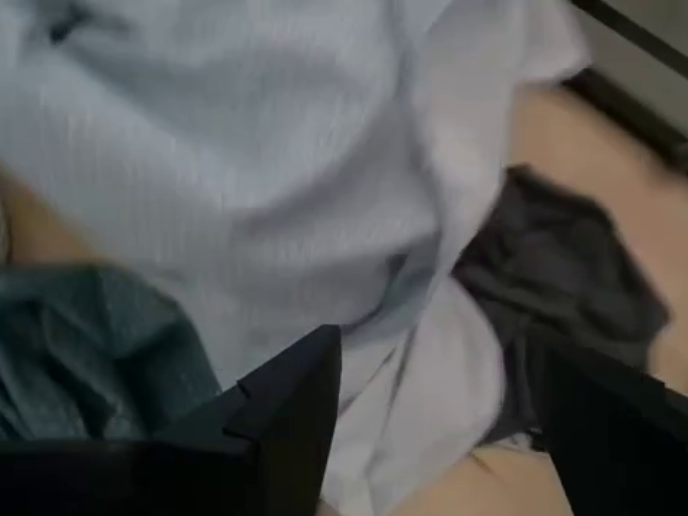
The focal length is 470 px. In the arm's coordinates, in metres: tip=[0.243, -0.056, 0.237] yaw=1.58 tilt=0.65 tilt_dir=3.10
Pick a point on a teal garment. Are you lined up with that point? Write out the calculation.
Teal garment: pixel (63, 356)
Where the gripper would land if lowered straight down: (391, 383)
Offset right in the image ≈ -0.196 m
Offset up in the image ≈ 0.010 m
Image right, in the arm's axes = (cos(yaw), sin(yaw)) = (cos(1.58), sin(1.58)) = (-0.009, 1.000)
Image up, in the arm's axes = (-sin(yaw), cos(yaw)) = (-1.000, -0.009)
Move = offset right × image right + offset up × image up = -0.196 × (-0.009, 1.000) + 0.010 × (-1.000, -0.009) = (-0.008, -0.196) m
New position = tip + move = (0.243, -0.056) + (-0.008, -0.196) = (0.235, -0.252) m
Distance to move = √((-0.008)² + (-0.196)²) = 0.196 m
Lined up (within 0.02 m)? 0.196 ≥ 0.02, so no
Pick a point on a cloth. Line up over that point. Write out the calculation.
Cloth: pixel (549, 272)
Where the gripper would land if lowered straight down: (391, 383)
Offset right in the image ≈ 0.115 m
Offset up in the image ≈ 0.080 m
Image right, in the arm's axes = (cos(yaw), sin(yaw)) = (cos(1.58), sin(1.58)) = (-0.009, 1.000)
Image up, in the arm's axes = (-sin(yaw), cos(yaw)) = (-1.000, -0.009)
Move = offset right × image right + offset up × image up = 0.115 × (-0.009, 1.000) + 0.080 × (-1.000, -0.009) = (-0.081, 0.114) m
New position = tip + move = (0.243, -0.056) + (-0.081, 0.114) = (0.162, 0.058) m
Distance to move = √((-0.081)² + 0.114²) = 0.140 m
Lined up to begin with (within 0.02 m)? 0.140 ≥ 0.02, so no
